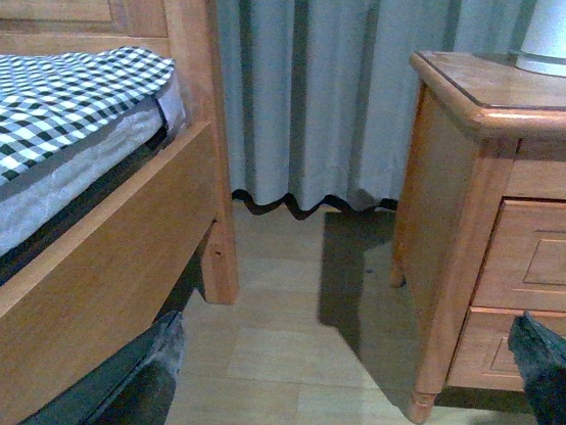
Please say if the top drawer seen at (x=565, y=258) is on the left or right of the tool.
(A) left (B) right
(B)
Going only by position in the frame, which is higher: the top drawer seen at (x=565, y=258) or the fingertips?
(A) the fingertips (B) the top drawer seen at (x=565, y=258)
(B)
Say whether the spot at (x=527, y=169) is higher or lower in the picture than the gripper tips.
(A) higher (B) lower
(A)
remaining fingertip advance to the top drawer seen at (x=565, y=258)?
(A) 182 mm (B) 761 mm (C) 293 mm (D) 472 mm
(C)
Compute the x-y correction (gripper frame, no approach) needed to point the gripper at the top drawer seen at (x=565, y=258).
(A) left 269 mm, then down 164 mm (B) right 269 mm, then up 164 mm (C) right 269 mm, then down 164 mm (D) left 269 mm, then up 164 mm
(C)
